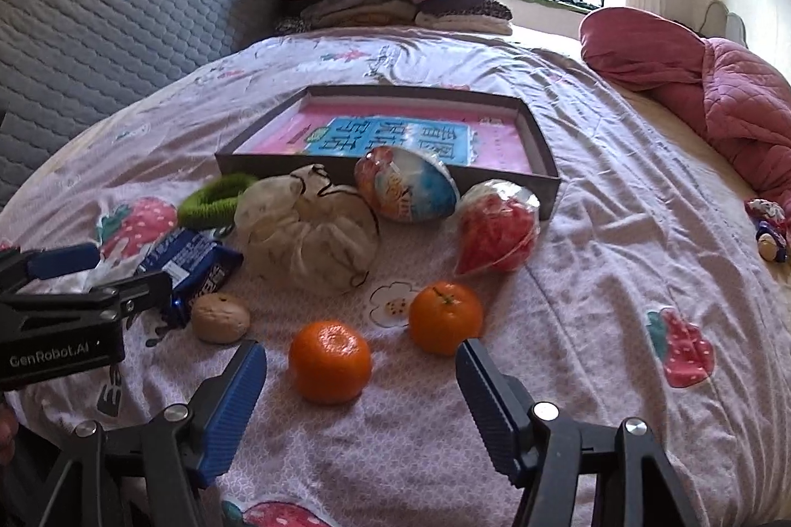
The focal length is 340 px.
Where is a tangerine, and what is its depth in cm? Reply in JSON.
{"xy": [330, 359], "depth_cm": 14.3}
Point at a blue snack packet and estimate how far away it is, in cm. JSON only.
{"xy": [196, 262], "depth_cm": 19.8}
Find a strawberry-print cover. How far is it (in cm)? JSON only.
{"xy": [646, 228], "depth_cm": 21.5}
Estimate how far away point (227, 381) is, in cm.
8.8
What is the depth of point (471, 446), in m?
0.13
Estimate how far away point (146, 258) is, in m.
0.20
